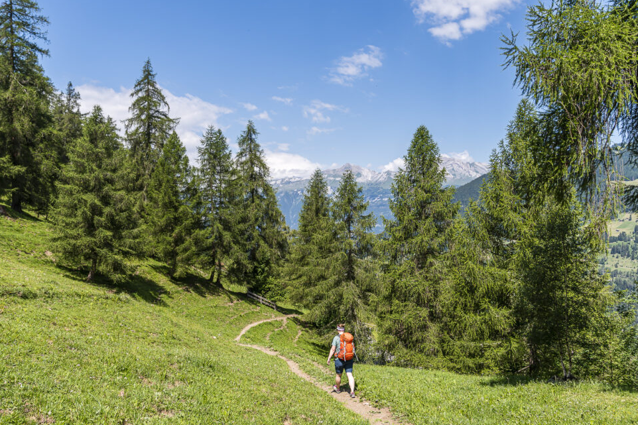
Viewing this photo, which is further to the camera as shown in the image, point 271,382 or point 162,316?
point 162,316

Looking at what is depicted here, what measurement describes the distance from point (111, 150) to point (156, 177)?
9672mm

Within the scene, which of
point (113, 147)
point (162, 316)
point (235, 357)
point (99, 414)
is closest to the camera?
point (99, 414)

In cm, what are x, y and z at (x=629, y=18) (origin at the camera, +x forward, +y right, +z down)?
(757, 707, -440)

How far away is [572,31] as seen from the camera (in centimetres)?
813

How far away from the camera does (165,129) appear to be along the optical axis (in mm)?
38218

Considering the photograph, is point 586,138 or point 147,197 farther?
point 147,197

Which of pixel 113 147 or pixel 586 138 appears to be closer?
pixel 586 138

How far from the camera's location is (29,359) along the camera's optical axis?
7355 millimetres

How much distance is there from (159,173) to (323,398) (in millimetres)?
29056

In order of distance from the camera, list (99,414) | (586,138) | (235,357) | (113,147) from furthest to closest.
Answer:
1. (113,147)
2. (235,357)
3. (586,138)
4. (99,414)

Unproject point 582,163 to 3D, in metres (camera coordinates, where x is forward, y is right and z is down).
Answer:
(8.12, 6.54, -1.20)

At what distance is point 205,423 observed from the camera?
6853mm

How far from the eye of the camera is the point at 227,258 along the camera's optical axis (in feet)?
109

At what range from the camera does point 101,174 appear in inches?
847

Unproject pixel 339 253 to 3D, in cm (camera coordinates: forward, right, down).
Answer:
(2669, 170, 354)

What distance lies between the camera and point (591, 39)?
25.0 feet

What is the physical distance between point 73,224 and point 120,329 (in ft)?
37.6

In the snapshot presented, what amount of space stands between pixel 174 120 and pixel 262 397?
37.2 meters

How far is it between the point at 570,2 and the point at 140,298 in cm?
2795

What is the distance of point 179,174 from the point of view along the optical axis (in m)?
33.1

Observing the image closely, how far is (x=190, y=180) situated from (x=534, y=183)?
105ft

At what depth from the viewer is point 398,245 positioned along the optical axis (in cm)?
2277
